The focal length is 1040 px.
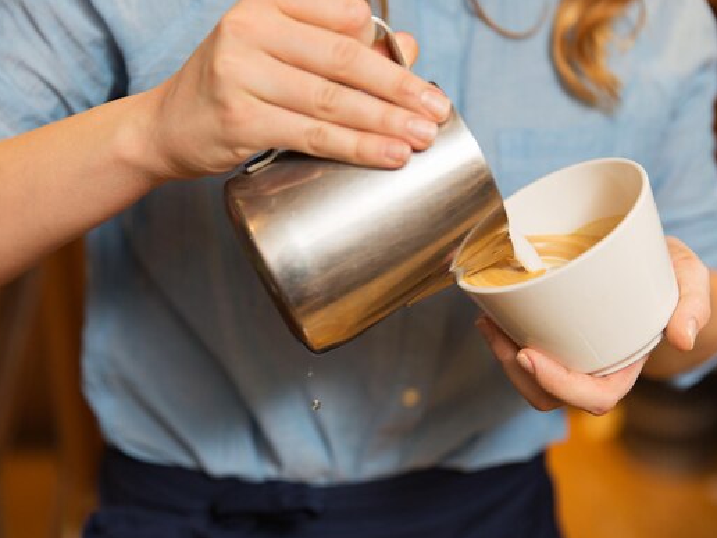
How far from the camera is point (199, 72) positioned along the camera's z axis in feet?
1.88

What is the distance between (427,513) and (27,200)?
0.46 meters

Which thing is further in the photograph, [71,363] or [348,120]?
[71,363]

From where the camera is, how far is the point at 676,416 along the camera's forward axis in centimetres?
211

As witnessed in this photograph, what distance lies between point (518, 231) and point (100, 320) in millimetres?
369

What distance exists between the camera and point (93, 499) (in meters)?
1.96

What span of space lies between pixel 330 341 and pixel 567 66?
0.33 m

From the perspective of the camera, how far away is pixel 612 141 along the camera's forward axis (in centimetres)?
85

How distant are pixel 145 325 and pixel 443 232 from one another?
0.35 meters

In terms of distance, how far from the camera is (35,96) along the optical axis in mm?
709

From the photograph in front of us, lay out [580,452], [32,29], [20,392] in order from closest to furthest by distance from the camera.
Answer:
1. [32,29]
2. [20,392]
3. [580,452]

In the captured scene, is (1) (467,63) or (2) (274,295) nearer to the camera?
(2) (274,295)

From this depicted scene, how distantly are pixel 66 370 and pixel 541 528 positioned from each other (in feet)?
3.48

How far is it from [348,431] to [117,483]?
221 mm

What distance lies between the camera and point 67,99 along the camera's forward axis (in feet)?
2.39

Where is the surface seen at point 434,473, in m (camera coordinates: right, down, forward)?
(0.07, 0.18, 0.93)

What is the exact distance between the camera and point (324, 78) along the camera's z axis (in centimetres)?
57

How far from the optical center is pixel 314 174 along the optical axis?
596 millimetres

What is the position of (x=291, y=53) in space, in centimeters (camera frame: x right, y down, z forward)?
(-4, -12, 56)

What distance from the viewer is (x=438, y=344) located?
2.85ft

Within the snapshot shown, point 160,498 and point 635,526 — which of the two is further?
point 635,526

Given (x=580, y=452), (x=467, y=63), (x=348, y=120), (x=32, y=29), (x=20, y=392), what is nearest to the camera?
(x=348, y=120)

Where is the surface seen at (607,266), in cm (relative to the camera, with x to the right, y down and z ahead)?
(15, 0, 61)
